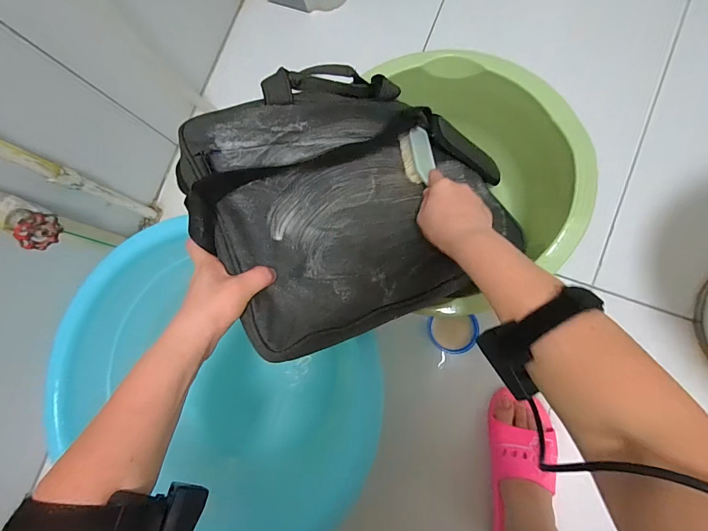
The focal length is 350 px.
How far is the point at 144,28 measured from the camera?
0.55 meters

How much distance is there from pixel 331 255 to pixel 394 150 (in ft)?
0.68

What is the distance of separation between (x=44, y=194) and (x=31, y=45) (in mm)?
189

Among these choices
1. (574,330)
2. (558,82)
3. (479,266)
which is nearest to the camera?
(574,330)

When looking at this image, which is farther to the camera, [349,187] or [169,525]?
[349,187]

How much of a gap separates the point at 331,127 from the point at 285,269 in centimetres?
20.7

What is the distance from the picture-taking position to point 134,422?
0.864 feet

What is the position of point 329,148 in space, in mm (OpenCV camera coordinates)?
(-31, -149, 447)

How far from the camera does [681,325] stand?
0.51 m

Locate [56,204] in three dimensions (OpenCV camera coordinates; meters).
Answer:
(-0.444, -0.090, 0.525)

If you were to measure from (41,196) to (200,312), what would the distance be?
390 millimetres

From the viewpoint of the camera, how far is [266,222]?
1.292 ft

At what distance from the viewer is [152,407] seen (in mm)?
272

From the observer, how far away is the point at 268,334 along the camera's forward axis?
0.34 meters

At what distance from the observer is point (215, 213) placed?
0.37m

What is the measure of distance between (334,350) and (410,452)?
21.2 centimetres

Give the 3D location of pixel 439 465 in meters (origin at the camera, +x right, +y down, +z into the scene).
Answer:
(0.139, 0.323, 0.570)

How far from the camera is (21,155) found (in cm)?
43.7

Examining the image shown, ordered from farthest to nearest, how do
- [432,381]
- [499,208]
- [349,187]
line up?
[432,381]
[499,208]
[349,187]

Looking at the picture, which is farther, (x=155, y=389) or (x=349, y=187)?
(x=349, y=187)

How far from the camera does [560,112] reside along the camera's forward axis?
1.471 feet

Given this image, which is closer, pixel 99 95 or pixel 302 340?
pixel 302 340

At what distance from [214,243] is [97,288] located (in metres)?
0.25
